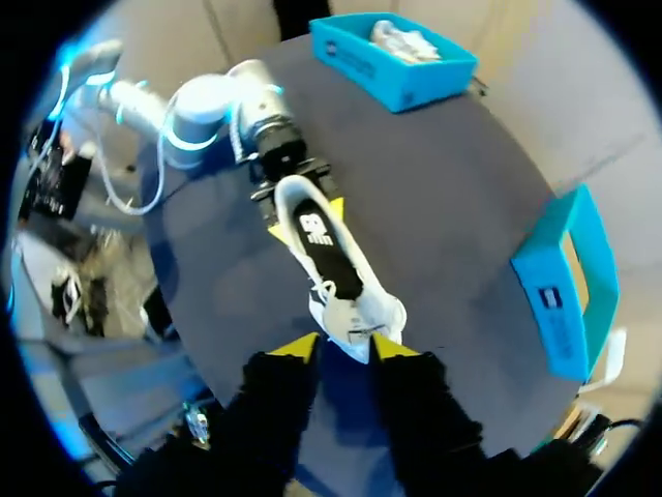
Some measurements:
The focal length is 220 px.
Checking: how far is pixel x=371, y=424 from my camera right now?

Approx. 30.3 centimetres.

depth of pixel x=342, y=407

Approx. 30.9 centimetres.

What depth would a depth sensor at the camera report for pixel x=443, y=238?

Approx. 36.6 centimetres.

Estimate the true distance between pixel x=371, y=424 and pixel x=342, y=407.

Approx. 6.7 centimetres.

